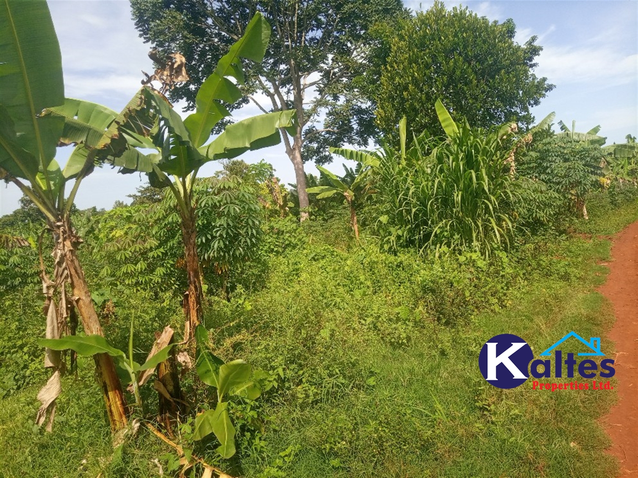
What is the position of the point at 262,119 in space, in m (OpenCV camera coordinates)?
(-0.53, -1.13, 4.23)

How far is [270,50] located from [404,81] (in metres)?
5.23

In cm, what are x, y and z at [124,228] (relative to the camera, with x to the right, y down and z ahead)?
(-306, -17, 704)

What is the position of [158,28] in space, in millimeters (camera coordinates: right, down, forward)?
(-4988, -6545, 13922)

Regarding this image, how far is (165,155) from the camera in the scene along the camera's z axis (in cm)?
361

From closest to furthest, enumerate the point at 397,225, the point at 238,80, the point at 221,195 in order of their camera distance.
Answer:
the point at 238,80 → the point at 221,195 → the point at 397,225

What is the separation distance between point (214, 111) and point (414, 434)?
3.08 m

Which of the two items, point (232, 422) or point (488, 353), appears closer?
point (232, 422)

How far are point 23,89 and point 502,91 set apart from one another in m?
11.8

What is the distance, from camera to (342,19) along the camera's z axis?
15125 millimetres

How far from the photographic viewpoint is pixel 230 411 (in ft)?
10.8

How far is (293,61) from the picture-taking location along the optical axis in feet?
48.2

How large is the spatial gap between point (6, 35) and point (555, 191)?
10.7 metres

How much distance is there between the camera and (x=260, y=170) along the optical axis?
8023 mm

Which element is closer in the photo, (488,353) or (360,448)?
(360,448)

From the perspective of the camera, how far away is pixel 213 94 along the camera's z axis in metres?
3.80

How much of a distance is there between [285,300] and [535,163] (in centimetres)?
833

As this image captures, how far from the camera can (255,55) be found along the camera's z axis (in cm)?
381

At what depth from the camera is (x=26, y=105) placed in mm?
3039

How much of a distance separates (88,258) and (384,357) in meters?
5.93

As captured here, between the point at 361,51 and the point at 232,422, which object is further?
the point at 361,51

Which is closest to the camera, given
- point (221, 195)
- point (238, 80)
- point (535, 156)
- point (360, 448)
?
point (360, 448)

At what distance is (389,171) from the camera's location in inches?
334
